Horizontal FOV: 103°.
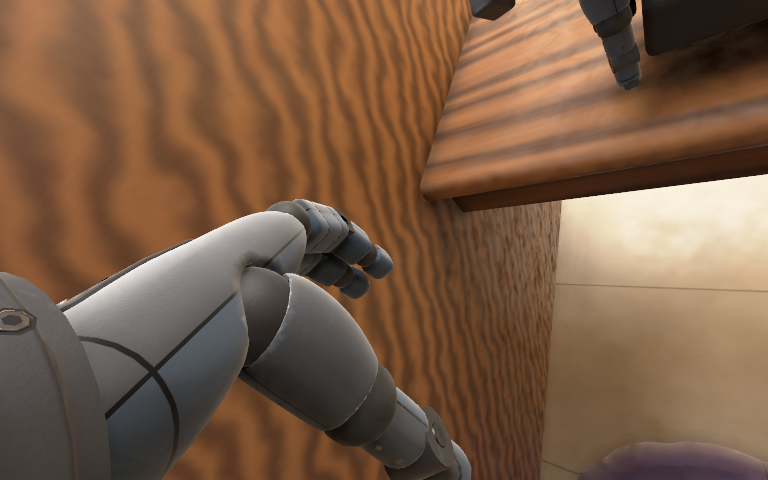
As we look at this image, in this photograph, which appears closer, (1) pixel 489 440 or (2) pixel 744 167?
(2) pixel 744 167

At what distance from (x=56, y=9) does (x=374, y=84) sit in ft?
0.884

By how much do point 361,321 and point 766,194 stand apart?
1.135 metres

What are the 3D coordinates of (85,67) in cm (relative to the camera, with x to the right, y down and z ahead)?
(-17.7, -10.2, 18.3)

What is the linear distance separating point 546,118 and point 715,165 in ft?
0.547

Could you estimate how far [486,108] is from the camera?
16.75 inches

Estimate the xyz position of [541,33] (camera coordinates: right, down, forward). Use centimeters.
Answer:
(22.1, -29.0, 43.3)

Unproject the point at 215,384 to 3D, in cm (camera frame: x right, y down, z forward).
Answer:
(-2.9, 2.5, 5.3)

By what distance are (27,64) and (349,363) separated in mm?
240

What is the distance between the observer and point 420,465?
0.091 meters

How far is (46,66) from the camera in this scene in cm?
17.1

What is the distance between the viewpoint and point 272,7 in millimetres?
277

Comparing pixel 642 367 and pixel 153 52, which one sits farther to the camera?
pixel 642 367

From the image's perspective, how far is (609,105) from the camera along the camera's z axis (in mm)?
308

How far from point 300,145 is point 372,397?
25.8 cm

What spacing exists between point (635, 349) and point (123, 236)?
1.063 m

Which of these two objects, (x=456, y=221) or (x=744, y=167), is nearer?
(x=744, y=167)

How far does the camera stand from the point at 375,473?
0.338 metres

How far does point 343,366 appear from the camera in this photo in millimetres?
74

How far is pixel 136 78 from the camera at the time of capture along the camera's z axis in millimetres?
201

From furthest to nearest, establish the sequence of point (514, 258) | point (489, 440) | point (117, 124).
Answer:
point (514, 258) → point (489, 440) → point (117, 124)

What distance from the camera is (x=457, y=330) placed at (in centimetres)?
48.5

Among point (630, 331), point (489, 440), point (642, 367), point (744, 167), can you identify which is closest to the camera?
point (744, 167)
